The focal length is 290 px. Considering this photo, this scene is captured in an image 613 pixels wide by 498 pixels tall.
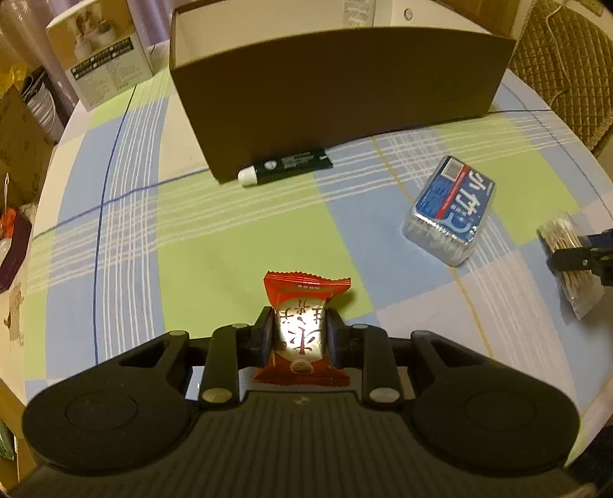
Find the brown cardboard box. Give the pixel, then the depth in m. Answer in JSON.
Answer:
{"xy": [337, 96], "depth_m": 0.208}

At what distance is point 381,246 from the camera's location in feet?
0.687

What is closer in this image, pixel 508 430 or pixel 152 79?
pixel 508 430

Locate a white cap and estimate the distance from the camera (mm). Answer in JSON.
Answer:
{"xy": [247, 177], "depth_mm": 237}

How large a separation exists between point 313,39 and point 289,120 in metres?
0.072

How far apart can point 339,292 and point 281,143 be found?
144 mm

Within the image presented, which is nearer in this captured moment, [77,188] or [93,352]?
[93,352]

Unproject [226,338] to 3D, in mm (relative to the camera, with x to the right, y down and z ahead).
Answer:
(-26, 32, 92)

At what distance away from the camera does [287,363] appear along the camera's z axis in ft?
0.426

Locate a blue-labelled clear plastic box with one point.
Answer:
(450, 209)

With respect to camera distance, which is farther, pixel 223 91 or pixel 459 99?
pixel 459 99

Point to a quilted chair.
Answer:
(567, 69)

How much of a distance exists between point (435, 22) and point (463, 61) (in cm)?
16.0

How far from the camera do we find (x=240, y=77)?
0.545ft

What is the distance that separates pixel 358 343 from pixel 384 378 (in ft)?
0.118

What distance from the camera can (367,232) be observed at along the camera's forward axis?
0.708ft

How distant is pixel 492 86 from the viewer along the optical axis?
23.8 cm

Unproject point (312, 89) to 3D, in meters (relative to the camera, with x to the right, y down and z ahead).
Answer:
(0.008, -0.117, 0.194)

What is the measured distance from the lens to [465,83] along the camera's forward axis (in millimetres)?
227

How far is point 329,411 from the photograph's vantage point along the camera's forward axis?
0.055 m

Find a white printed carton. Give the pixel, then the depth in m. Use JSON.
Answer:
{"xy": [102, 58], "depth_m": 0.285}

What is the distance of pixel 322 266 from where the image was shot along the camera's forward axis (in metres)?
0.204
